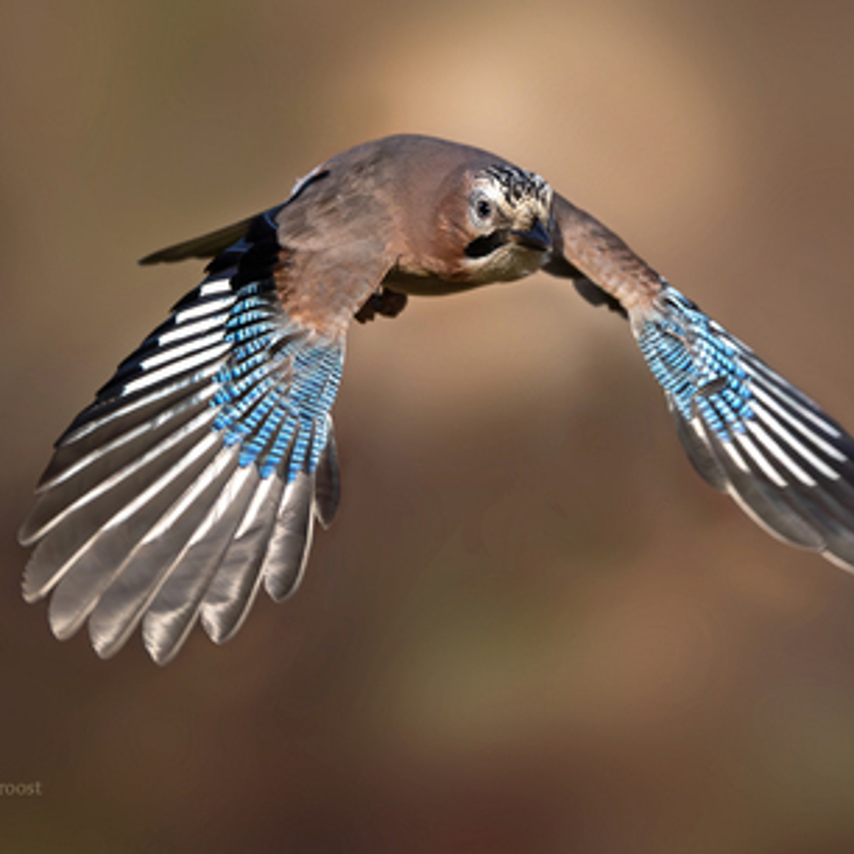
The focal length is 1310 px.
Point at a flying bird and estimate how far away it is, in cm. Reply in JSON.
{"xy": [272, 380], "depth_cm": 47.5}
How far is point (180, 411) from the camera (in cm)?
47.3
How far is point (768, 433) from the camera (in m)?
0.553
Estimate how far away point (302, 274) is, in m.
0.492
